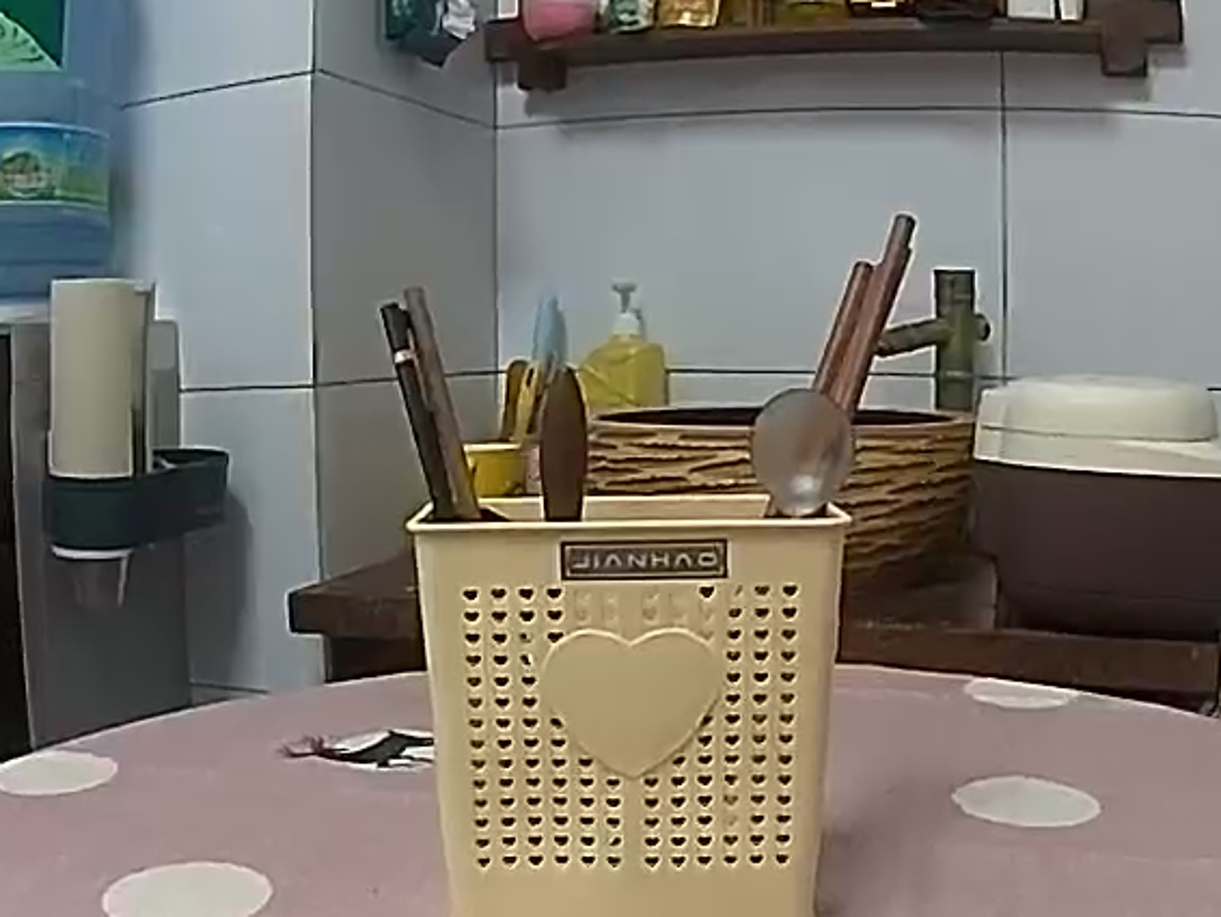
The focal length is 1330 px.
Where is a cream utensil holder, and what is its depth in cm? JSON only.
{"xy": [639, 730], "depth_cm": 43.4}
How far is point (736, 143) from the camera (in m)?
1.422
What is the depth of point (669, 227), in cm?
146.4
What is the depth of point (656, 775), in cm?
43.9
